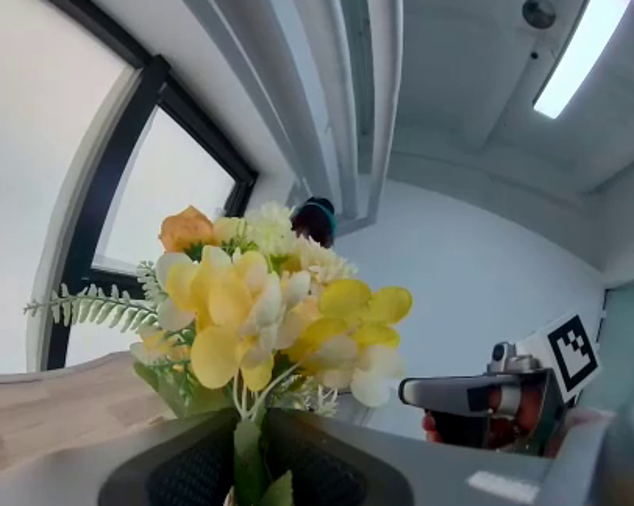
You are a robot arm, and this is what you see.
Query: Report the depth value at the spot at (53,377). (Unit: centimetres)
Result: 26 centimetres
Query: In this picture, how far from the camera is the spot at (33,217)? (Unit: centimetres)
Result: 40 centimetres
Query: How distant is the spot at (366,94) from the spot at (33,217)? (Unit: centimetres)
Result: 273 centimetres
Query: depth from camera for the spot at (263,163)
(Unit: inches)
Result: 55 inches
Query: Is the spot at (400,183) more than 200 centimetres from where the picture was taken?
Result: yep
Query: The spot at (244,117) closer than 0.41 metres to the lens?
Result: nope
